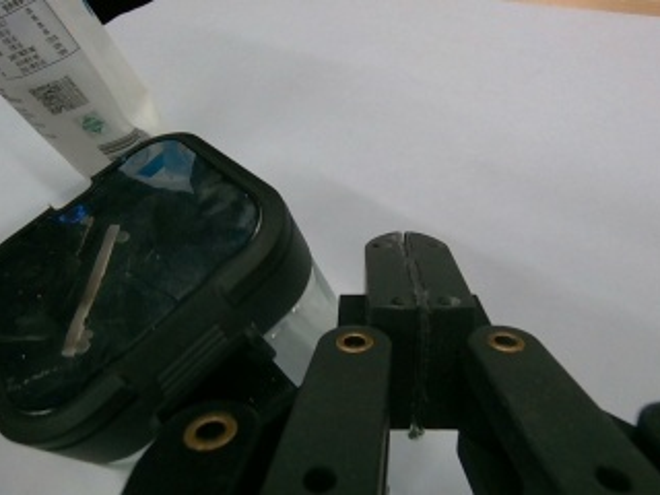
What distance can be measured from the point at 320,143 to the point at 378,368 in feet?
0.686

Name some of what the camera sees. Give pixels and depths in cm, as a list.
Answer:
- black lid (126, 300): 10.0 cm

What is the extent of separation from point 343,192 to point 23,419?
0.165 metres

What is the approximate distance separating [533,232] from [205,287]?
14.0 centimetres

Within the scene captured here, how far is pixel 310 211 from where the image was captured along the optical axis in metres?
0.228

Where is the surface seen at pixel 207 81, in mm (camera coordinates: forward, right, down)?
(347, -92, -126)

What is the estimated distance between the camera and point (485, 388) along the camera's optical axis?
6.3 centimetres

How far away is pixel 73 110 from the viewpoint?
0.224 meters

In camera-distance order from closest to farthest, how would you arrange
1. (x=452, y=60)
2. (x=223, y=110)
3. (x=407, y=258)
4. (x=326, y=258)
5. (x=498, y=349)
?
(x=498, y=349) < (x=407, y=258) < (x=326, y=258) < (x=452, y=60) < (x=223, y=110)

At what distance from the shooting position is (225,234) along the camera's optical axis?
0.336 feet

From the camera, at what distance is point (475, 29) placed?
0.282 metres

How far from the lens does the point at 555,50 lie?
0.804ft

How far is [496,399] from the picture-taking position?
0.059m

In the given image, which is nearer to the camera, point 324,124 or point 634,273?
point 634,273

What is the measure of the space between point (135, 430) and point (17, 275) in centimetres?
5.6

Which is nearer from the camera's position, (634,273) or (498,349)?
(498,349)

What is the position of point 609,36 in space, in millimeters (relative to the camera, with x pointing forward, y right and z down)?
(239, 157, -119)

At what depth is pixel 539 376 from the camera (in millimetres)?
62
